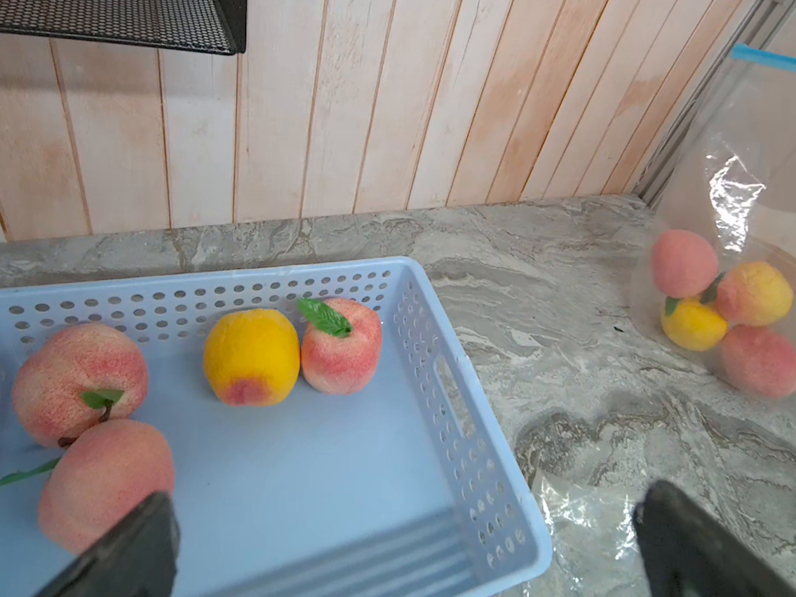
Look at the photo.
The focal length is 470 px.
(1) In the gripper's own frame, what is the left/right and up/down move toward the basket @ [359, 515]?
a: 3.8 centimetres right; 24.7 centimetres up b: 3.8 centimetres right; 24.7 centimetres down c: 3.8 centimetres left; 24.7 centimetres up d: 3.8 centimetres left; 24.7 centimetres down
Solution: d
(2) Before grasping the orange-red peach @ [340, 363], should you move the gripper right?
a: No b: Yes
Solution: a
(3) How far is the yellow fruit @ [251, 357] from my fingertips?
a: 71.9 centimetres b: 45.3 centimetres c: 18.1 centimetres d: 28.6 centimetres
Solution: d
(4) Exercise: find the lateral displacement from the fingertips to the pink peach @ [88, 357].
a: 21.3 centimetres left b: 21.3 centimetres right
Solution: a
(5) How far does the hand need to go straight ahead to be even with the orange-red peach @ [340, 363]?
a: 42.6 centimetres b: 23.1 centimetres
Solution: b
(6) Quick check: fingertips to the basket, along the approach axis, how far?
a: 16.6 centimetres b: 11.5 centimetres c: 23.9 centimetres
Solution: a
